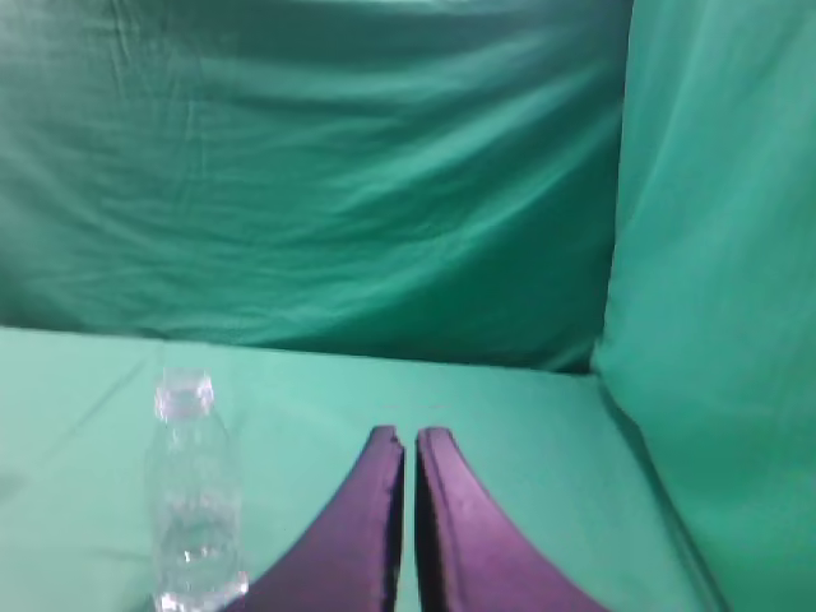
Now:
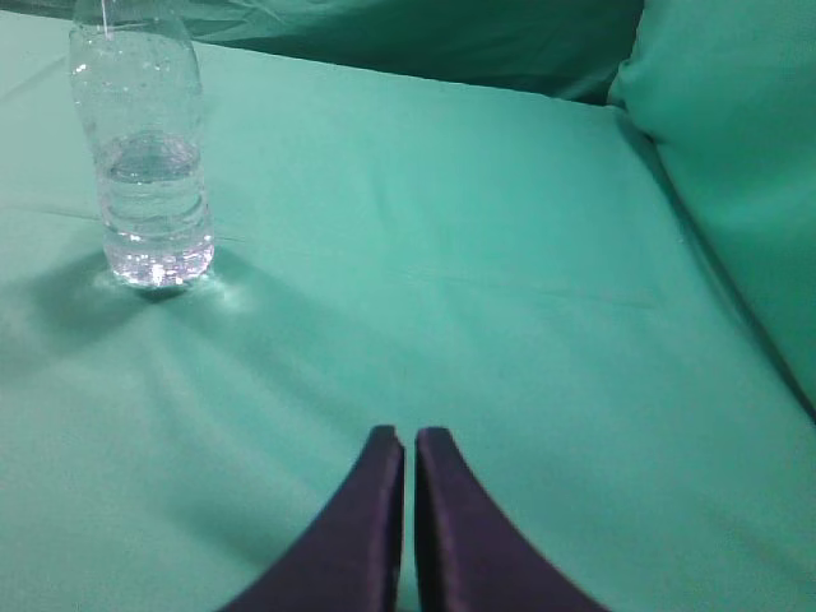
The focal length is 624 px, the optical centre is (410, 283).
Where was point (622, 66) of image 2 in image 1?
[597, 343]
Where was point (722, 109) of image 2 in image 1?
[676, 415]
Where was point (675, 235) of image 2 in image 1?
[659, 525]
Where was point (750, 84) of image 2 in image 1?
[692, 402]
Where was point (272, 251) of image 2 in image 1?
hidden
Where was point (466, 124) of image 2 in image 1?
[464, 412]
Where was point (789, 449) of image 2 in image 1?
out of view
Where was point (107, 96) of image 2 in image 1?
[170, 497]
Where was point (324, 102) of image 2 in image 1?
[340, 403]
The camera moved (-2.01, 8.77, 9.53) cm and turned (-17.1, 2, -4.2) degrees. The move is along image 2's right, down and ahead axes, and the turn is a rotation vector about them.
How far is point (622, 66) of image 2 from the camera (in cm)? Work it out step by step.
Same point in image 1: (597, 343)
Lens distortion: small
Without the rotation = (597, 343) rotated by (17.1, -2, 4.2) degrees = (578, 168)
Shift in y = 168 - 66 = 102 px
Pixels from centre = 168 - 283 = -115 px
Depth = (focal length × move down - pixels from centre × move ahead) / shift = (624 × 8.77 - (-115) × 9.53) / 102 = (5472.48 - (-1095.95)) / 102 = 6568.43 / 102 = 64.4 cm
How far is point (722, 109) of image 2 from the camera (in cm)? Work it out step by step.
Same point in image 1: (676, 415)
Lens distortion: small
Without the rotation = (676, 415) rotated by (17.1, -2, 4.2) degrees = (642, 244)
Shift in y = 244 - 109 = 135 px
Pixels from centre = 244 - 283 = -39 px
Depth = (focal length × move down - pixels from centre × move ahead) / shift = (624 × 8.77 - (-39) × 9.53) / 135 = (5472.48 - (-371.67)) / 135 = 5844.15 / 135 = 43.3 cm
